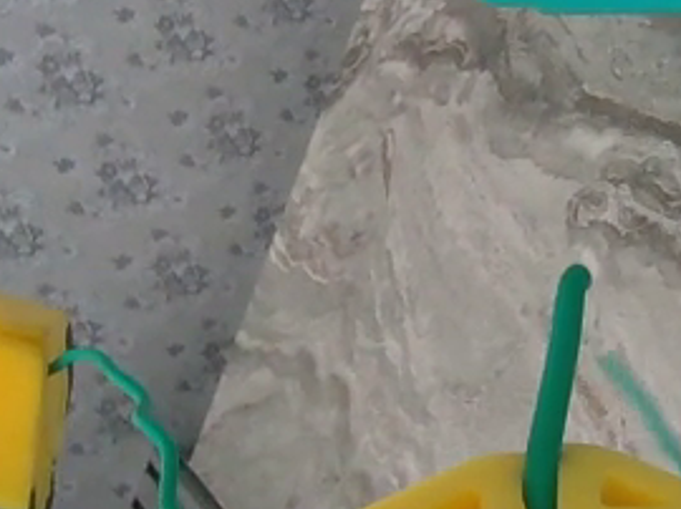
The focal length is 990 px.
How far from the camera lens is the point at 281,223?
0.759 metres

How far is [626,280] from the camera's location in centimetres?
45.5

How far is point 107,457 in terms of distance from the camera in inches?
32.53

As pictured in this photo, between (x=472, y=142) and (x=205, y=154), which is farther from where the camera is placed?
(x=205, y=154)

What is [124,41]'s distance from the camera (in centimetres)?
74.1

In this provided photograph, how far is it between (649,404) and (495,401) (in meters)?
0.102

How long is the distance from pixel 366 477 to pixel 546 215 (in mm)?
191

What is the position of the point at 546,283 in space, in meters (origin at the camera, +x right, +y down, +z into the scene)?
(0.105, 0.015, 0.501)

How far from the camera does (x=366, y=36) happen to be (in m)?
0.721

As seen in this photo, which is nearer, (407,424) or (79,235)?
(407,424)

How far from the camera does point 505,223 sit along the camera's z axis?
540 millimetres

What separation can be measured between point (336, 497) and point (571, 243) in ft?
0.731

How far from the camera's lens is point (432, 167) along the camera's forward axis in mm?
612

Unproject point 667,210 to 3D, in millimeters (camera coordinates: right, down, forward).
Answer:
(151, -19, 443)

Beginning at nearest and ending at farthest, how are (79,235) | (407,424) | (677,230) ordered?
1. (677,230)
2. (407,424)
3. (79,235)

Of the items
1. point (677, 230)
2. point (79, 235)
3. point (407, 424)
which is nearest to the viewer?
point (677, 230)

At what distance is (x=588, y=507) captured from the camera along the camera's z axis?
3.13 inches

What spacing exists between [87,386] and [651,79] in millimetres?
509

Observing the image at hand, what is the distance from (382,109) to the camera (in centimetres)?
67.8

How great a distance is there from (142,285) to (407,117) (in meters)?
0.266

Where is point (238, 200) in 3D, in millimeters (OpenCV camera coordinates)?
(-78, -45, 815)

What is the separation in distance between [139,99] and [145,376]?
0.217 meters
